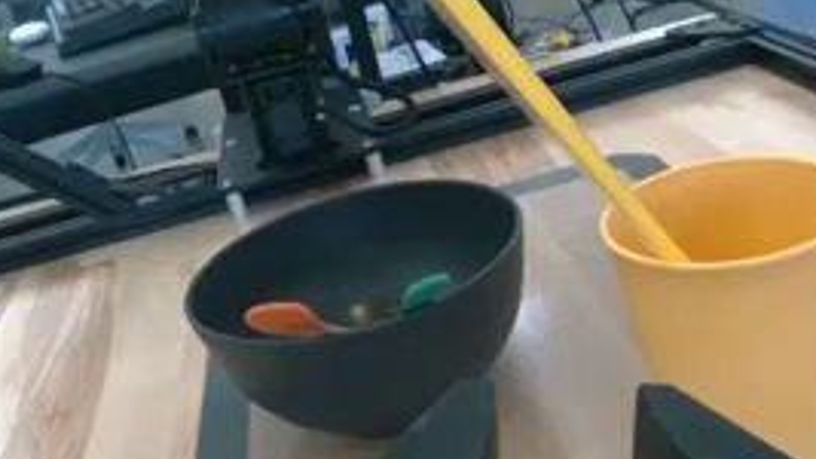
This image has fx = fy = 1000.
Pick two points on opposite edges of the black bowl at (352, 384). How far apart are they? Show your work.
True size ≈ 14.5 cm
Edge pixels: (243, 388), (511, 200)
Apparent size = √((511 - 243)² + (388 - 200)²) = 327 px
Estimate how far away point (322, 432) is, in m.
0.438
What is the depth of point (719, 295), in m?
0.283
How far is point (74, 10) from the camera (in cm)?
118.0
